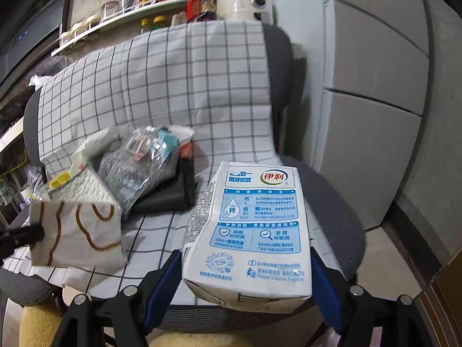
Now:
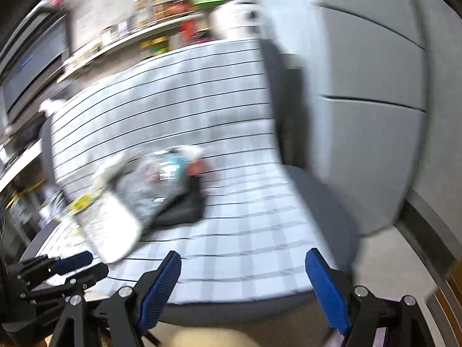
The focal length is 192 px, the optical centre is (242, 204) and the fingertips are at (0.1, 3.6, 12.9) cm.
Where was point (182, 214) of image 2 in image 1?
[169, 200]
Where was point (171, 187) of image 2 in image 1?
[158, 168]
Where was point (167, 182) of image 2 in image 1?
[155, 163]
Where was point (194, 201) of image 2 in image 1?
[182, 186]
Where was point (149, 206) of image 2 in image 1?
[133, 188]
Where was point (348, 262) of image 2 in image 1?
[352, 263]
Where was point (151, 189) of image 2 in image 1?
[137, 170]
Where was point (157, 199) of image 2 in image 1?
[142, 181]
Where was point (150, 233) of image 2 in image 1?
[130, 220]
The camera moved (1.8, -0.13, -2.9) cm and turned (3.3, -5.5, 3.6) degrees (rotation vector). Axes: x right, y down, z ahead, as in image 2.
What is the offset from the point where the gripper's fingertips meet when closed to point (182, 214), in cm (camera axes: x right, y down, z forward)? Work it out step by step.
In image 1: (169, 200)
Lens distortion: small
Without the rotation = (169, 200) rotated by (-3.3, 5.5, -3.6) degrees = (190, 215)
Shift in x = 190 - 182 = 8 px, too small to triangulate
Depth: about 29.5 cm
Right of the camera: about -9.5 cm
Down from the camera: about 1.5 cm
From the fingertips = (right, down, depth) - fingertips = (-9.5, 1.5, 29.5) - (0.1, 3.6, 12.9) = (-9.6, -2.1, 16.6) cm
Would closing now pinch that exact spot? no
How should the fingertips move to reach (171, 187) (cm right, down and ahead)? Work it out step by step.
In image 1: (158, 168)
Lens distortion: small
Without the rotation = (158, 168) rotated by (-3.3, 5.5, -3.6) degrees = (178, 185)
Shift in x = 178 - 171 = 7 px, too small to triangulate
Depth: about 29.3 cm
Right of the camera: about -11.5 cm
Down from the camera: about -2.8 cm
From the fingertips = (right, down, depth) - fingertips = (-11.5, -2.8, 29.3) - (0.1, 3.6, 12.9) = (-11.6, -6.4, 16.4) cm
Would closing now pinch that exact spot? no
